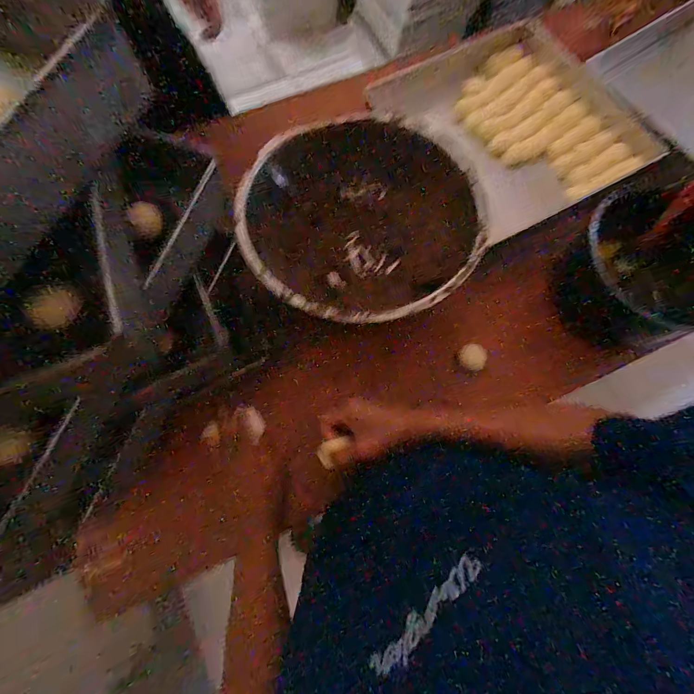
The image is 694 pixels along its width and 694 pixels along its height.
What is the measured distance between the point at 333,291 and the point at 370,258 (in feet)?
0.313

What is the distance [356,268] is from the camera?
64.9cm

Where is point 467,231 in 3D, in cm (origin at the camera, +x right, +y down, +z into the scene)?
(19.4, -18.5, 57.1)

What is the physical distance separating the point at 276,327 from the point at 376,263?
0.235 meters

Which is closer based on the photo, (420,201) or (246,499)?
(246,499)

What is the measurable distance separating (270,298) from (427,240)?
290 mm

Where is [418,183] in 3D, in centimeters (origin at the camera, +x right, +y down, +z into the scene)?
(12.0, -27.6, 59.8)

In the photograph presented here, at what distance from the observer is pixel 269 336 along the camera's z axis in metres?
0.516

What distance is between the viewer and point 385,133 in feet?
1.923

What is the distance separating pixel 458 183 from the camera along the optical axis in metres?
0.558

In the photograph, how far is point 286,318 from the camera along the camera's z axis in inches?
20.76

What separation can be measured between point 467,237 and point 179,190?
1.397 feet

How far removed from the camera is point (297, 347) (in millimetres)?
529

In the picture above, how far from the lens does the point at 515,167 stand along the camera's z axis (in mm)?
682

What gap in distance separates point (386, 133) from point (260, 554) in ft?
2.087

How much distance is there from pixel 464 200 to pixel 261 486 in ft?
1.687

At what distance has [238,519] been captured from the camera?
41.1 cm

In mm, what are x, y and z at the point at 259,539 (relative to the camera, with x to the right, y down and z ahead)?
(-103, 226, 417)

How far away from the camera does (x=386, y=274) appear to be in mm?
645
